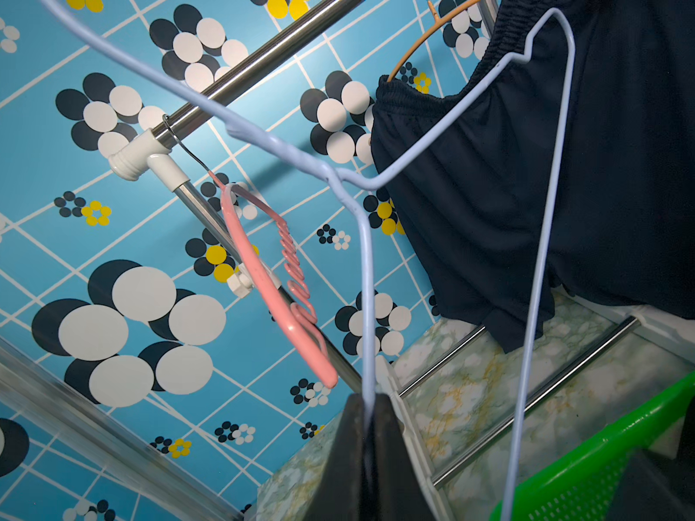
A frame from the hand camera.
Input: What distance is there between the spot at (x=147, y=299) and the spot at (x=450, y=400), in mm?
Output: 561mm.
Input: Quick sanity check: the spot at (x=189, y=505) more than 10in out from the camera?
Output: Yes.
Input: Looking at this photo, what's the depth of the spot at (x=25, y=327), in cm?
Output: 49.1cm.
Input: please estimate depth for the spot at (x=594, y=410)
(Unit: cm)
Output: 38.5cm.
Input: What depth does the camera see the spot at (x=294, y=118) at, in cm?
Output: 52.6cm.
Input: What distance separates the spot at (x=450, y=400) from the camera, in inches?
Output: 20.8in.
